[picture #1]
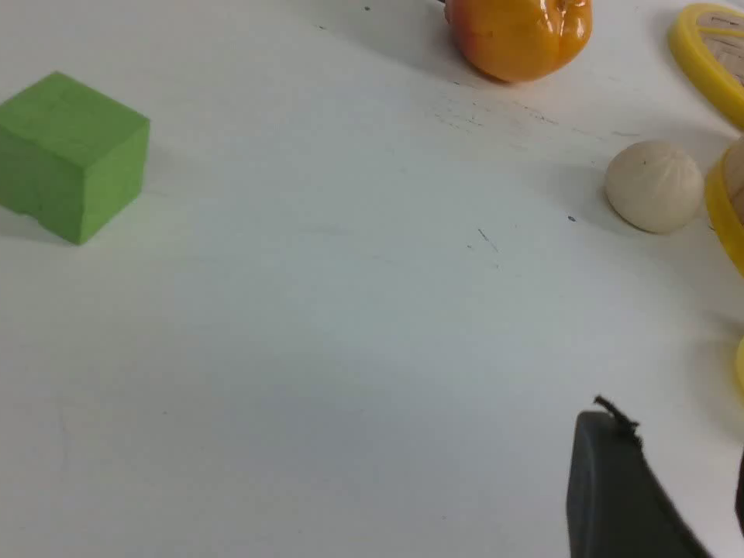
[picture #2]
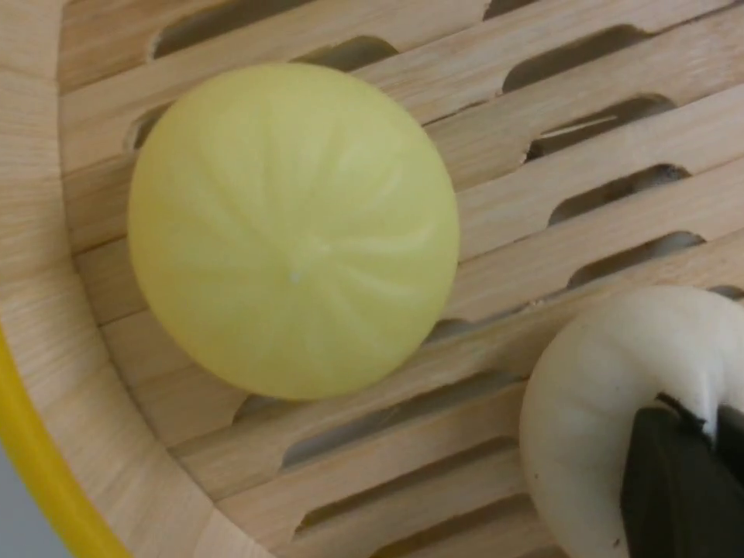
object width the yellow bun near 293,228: 5.1 cm.
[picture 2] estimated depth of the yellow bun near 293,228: 10.0 cm.
